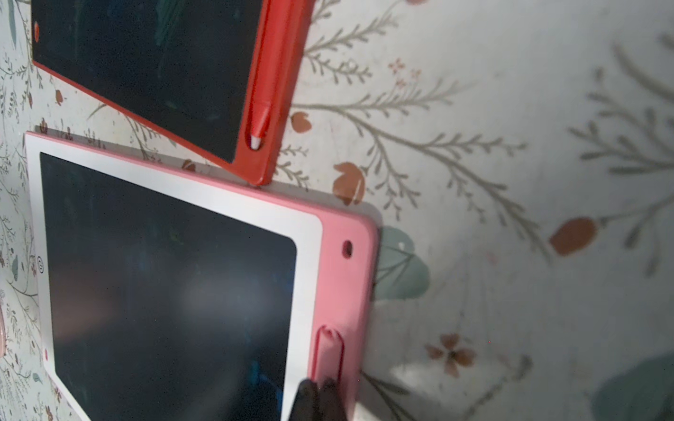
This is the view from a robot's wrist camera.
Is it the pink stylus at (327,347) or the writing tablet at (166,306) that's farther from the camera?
The more distant is the writing tablet.
